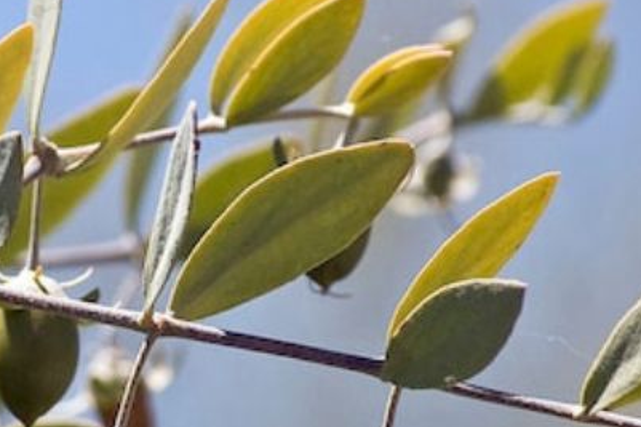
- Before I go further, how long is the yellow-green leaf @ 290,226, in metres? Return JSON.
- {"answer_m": 0.030}
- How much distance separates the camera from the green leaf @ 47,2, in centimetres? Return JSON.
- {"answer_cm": 38.4}
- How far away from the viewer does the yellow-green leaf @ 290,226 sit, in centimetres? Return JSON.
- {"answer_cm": 36.3}
